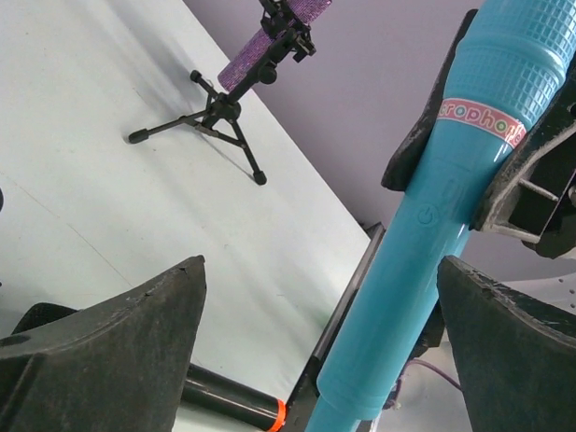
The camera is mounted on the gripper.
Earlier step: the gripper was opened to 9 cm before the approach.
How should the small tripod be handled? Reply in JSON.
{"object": "small tripod", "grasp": "hold the central stem", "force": "gentle", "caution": "keep it upright and avoid snagging the legs"}
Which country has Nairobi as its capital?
Kenya
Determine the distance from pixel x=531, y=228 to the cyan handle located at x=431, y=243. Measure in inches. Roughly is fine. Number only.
3
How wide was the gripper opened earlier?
The gripper was opened to 9 cm.
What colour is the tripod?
Black
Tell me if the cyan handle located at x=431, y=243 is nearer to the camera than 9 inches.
Yes.
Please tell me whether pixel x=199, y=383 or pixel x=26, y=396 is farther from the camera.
pixel x=199, y=383
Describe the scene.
A light blue tube with a pinkish label band is close to the camera, between dark gripper parts. Behind it, a small tripod stands on a white surface and holds a purple cylinder. A dark cylinder with a bright ring at its end lies near the bottom edge.
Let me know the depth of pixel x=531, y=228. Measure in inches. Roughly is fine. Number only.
7
